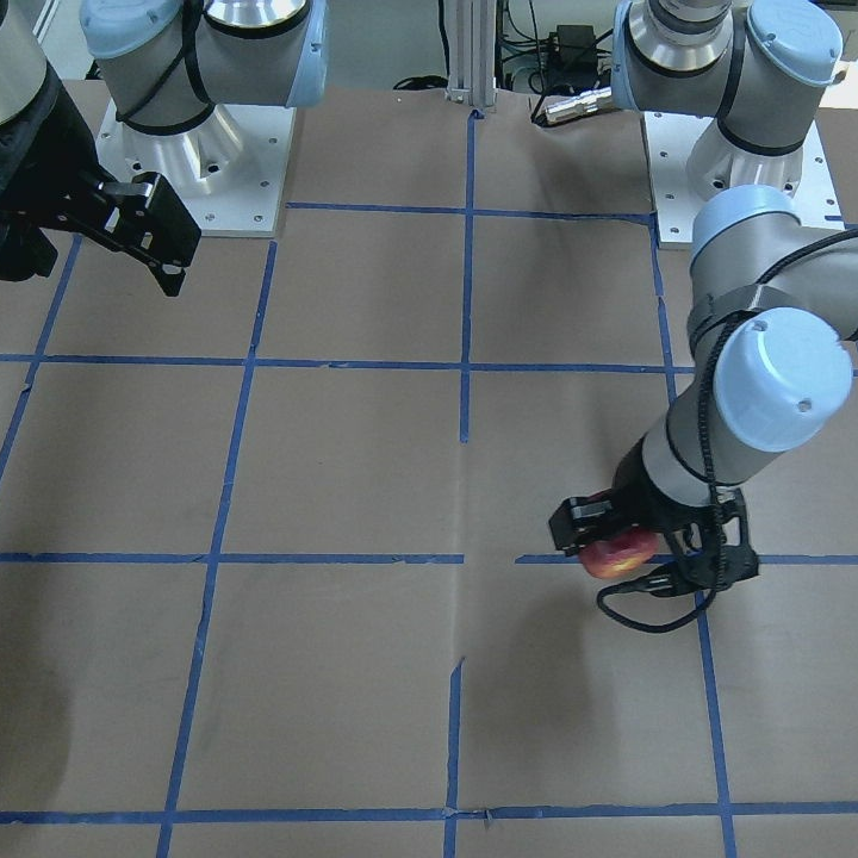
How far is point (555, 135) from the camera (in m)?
1.160
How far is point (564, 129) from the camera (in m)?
1.165
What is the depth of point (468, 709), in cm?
77.8
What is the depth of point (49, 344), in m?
0.958
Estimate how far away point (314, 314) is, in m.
1.001
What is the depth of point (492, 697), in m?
0.789
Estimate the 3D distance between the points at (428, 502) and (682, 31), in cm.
55.8
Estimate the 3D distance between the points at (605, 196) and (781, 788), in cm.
74.2
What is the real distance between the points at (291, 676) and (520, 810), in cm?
24.7
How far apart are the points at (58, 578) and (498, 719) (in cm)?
45.9
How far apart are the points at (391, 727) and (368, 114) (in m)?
0.831
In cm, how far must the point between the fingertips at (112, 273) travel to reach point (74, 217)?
9.2
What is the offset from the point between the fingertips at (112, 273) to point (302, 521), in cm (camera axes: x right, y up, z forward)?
5.3, -20.3, 28.9
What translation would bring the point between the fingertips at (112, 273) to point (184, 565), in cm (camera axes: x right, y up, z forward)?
-5.7, -24.4, 25.8
